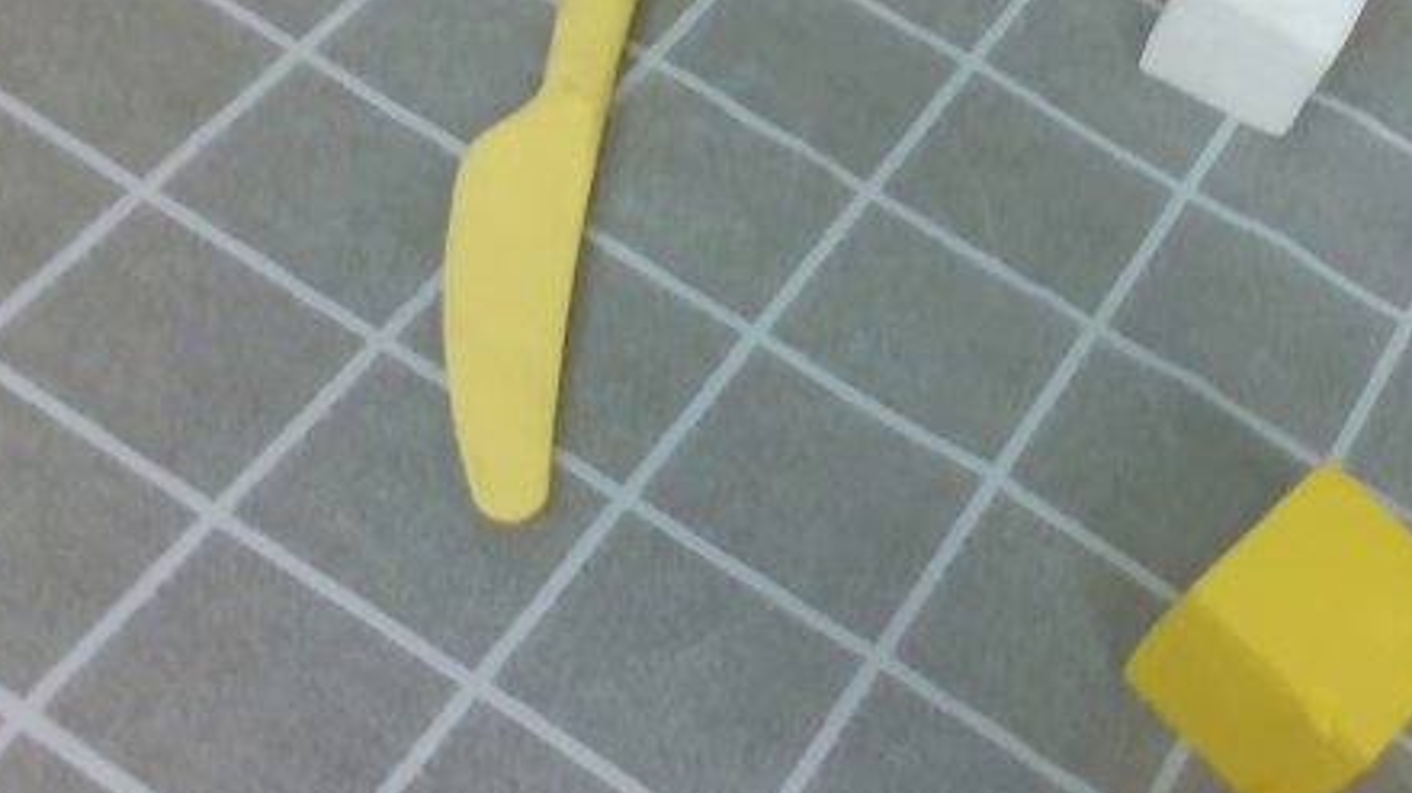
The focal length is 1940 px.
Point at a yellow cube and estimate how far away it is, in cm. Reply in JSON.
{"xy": [1304, 653], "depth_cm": 28.0}
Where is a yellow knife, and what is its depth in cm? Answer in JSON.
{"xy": [527, 174], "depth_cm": 33.6}
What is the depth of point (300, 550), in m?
0.295
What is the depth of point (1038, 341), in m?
0.342
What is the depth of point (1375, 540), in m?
0.291
